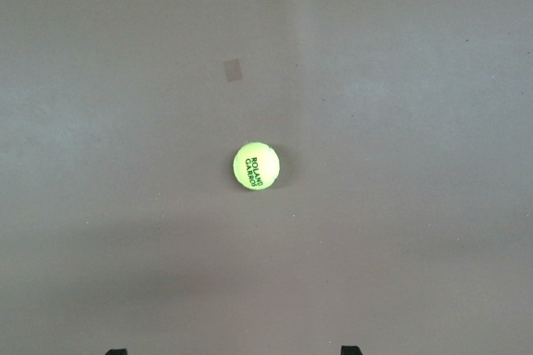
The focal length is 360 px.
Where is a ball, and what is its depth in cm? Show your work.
Position in the image: (257, 168)
Opposite edges: (233, 166), (280, 166)
Apparent span = 280 - 233 = 47 px
Real span ≈ 6.8 cm
Depth = focal length × real span / apparent span = 360 × 6.8 / 47 = 52.1 cm
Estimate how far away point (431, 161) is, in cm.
55.3
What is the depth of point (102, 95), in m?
0.54
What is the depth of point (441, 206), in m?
0.57
